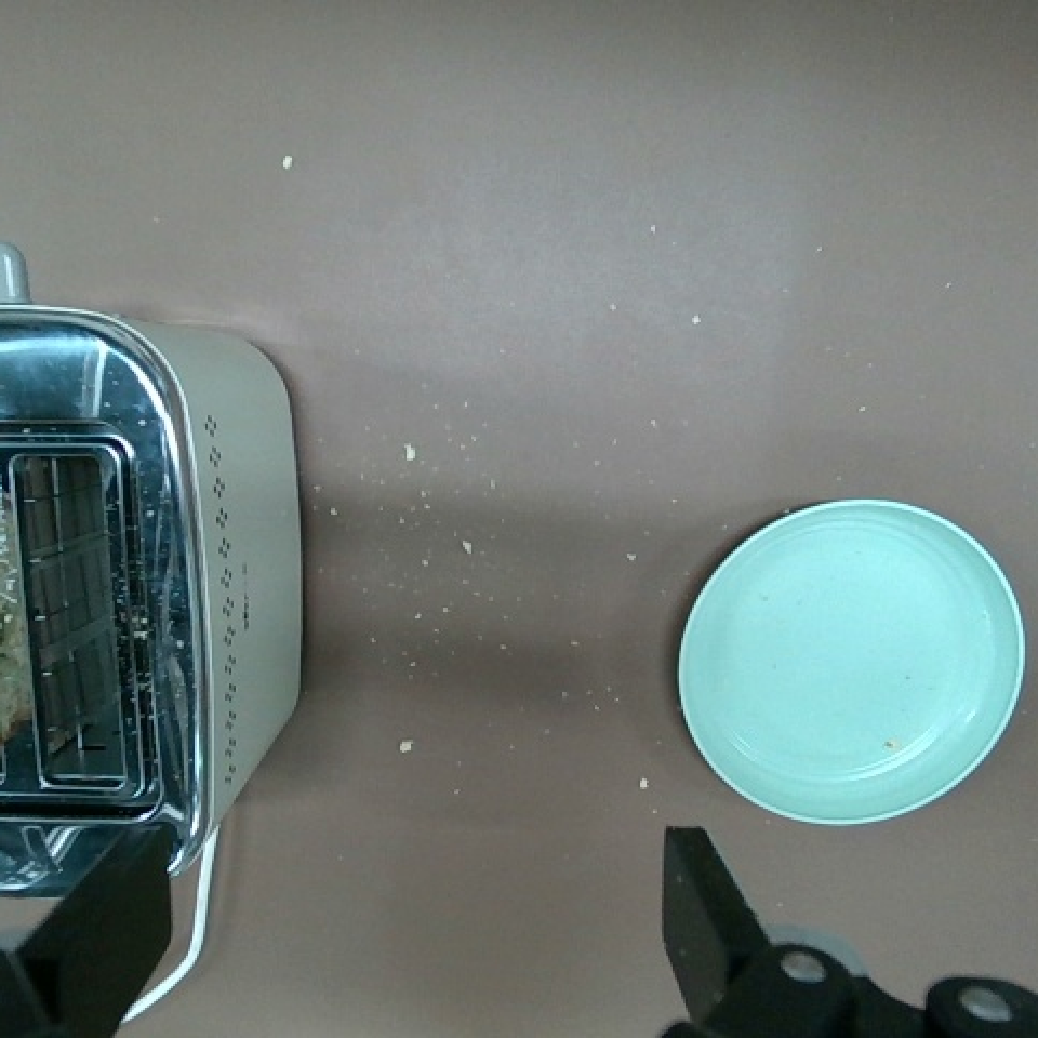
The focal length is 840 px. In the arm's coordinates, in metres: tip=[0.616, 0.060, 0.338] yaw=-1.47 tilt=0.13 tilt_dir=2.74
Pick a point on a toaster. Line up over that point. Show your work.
Toaster: pixel (238, 587)
Spot straight below the gripper: (490, 517)
Error right in the image ~ -0.108 m
Error up in the image ~ -0.006 m
Image right, in the arm's axes = (cos(yaw), sin(yaw)) = (cos(-1.47), sin(-1.47)) = (0.101, -0.995)
Image up, in the arm's axes = (-sin(yaw), cos(yaw)) = (0.995, 0.101)
Move = error right * image right + error up * image up = -0.108 * (0.101, -0.995) + (-0.006) * (0.995, 0.101) = (-0.017, 0.107) m
New position = tip + move = (0.616, 0.060) + (-0.017, 0.107) = (0.599, 0.167) m
Distance to move = sqrt((-0.017)**2 + 0.107**2) = 0.108 m
Lined up before moving (within 0.02 m)? 0.108 >= 0.02, so no
